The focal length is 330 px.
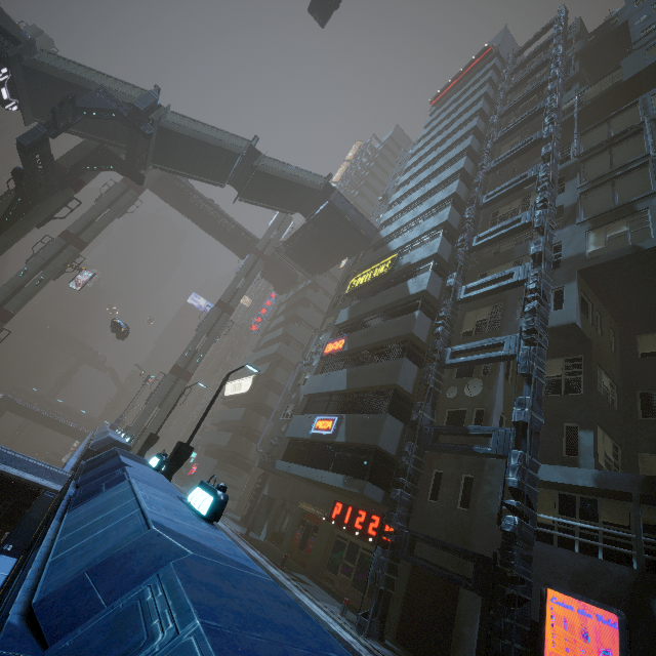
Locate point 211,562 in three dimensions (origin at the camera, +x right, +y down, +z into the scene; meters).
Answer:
(-1.02, 2.06, 2.88)

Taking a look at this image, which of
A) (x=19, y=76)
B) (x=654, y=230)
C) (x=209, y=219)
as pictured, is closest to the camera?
(x=654, y=230)

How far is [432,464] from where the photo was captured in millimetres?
15047

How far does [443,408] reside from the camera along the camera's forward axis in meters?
16.4

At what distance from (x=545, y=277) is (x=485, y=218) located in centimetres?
1104

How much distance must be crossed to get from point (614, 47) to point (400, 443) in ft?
113

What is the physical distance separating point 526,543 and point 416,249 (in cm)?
1710

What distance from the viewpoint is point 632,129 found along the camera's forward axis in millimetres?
17344

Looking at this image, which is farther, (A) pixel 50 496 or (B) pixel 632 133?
(B) pixel 632 133

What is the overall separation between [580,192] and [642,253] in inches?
236

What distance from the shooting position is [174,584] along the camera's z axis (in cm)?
210

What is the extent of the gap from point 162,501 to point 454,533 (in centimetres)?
1183

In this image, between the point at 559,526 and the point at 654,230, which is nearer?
the point at 559,526

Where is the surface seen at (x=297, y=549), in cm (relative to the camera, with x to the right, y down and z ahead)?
(-175, 1281, 1894)

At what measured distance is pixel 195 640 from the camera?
1590 mm

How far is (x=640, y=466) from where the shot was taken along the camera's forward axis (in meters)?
13.1

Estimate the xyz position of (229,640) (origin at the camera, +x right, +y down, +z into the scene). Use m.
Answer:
(-0.50, 1.58, 1.66)

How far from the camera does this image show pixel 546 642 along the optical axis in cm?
788

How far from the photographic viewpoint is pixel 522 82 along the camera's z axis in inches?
1097

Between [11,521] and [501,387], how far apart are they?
65.4 ft

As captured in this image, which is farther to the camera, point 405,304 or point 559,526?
point 405,304

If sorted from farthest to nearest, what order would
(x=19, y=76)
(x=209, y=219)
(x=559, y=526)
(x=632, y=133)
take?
(x=209, y=219), (x=19, y=76), (x=632, y=133), (x=559, y=526)

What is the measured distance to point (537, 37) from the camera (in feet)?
102
